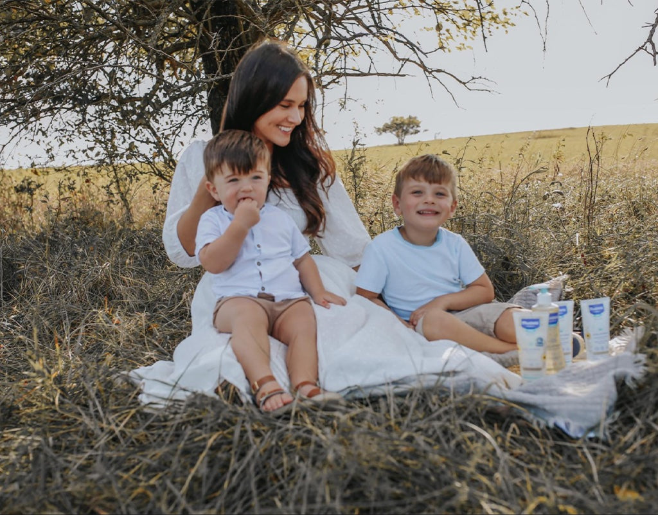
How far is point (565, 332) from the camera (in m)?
2.66
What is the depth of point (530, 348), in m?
2.47
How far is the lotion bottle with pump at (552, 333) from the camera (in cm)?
252.3
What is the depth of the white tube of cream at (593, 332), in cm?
258.2
